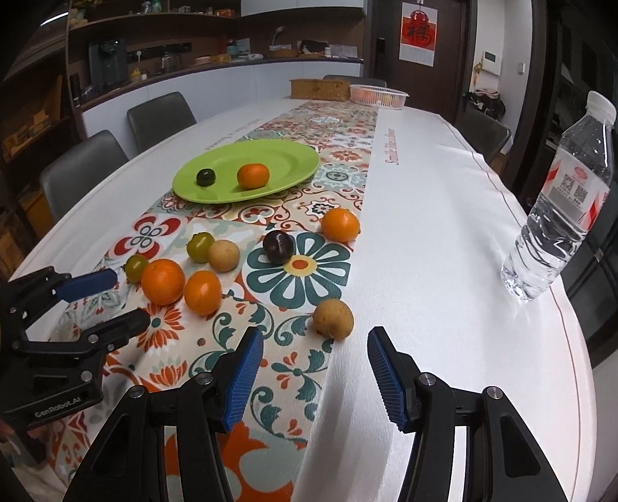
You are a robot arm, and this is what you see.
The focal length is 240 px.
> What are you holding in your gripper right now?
Nothing, it is empty
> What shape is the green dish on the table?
It is round with a low rim.
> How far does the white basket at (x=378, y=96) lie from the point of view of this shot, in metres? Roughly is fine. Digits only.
0.82
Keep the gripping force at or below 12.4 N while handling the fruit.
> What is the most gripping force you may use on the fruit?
The gripping force may be at most 12.4 N.
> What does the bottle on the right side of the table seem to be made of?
Clear plastic
